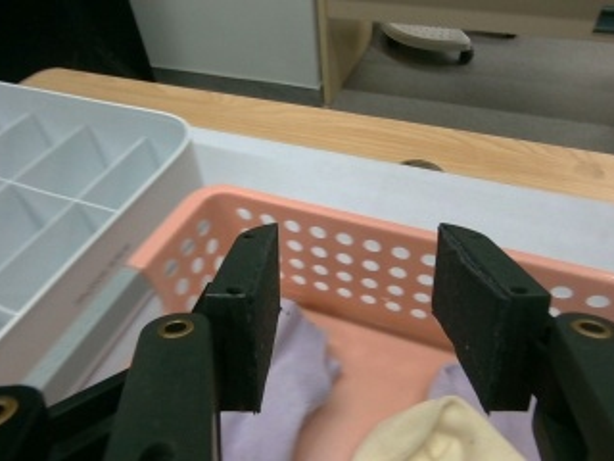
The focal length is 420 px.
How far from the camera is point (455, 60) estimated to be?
66.91 inches

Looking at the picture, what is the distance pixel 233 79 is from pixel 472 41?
1.07 m

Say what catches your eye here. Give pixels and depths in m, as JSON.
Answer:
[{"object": "cream sock", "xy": [432, 436], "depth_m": 0.192}, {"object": "lavender sock", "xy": [296, 375], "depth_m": 0.212}, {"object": "white divided organizer", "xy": [33, 181], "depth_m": 0.314}]

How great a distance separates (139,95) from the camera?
0.52 m

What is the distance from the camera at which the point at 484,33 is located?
1.85 m

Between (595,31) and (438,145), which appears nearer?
(438,145)

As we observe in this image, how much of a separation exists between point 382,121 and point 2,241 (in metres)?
0.35

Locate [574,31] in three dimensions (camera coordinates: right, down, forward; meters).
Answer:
(0.743, -0.551, 1.119)

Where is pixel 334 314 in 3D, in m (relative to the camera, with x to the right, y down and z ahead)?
(0.018, 0.053, 0.263)

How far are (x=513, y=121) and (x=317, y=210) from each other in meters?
1.41

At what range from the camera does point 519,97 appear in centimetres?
148.4

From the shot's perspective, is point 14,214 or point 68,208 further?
point 14,214

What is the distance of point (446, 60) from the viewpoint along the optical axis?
1.71 meters

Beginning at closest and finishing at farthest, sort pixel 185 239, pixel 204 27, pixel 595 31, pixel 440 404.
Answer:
pixel 440 404
pixel 185 239
pixel 595 31
pixel 204 27

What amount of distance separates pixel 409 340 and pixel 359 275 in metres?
0.05

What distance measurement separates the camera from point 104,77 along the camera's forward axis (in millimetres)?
565

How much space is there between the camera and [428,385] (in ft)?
0.75

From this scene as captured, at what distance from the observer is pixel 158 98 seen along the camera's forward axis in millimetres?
514
